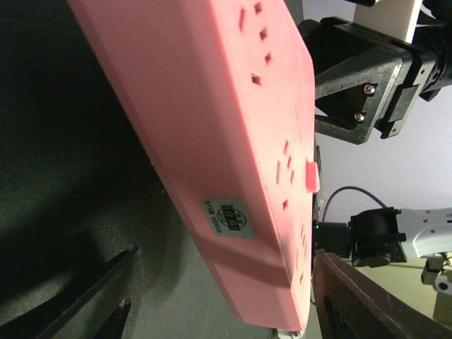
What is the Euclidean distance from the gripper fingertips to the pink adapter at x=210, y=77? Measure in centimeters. 6.6
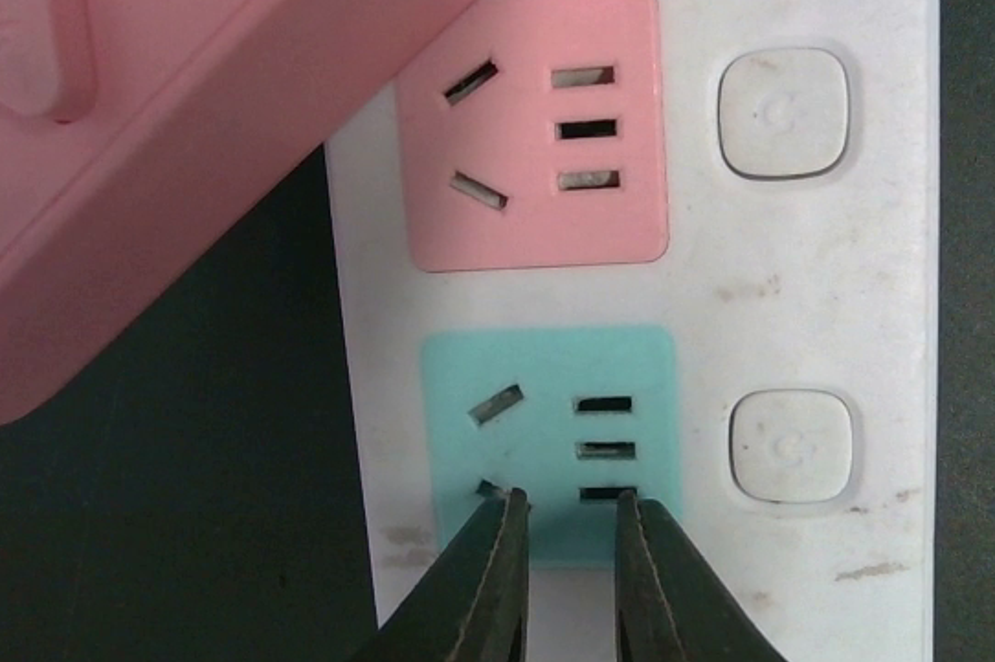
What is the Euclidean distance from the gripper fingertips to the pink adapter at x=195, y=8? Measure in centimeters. 7.4
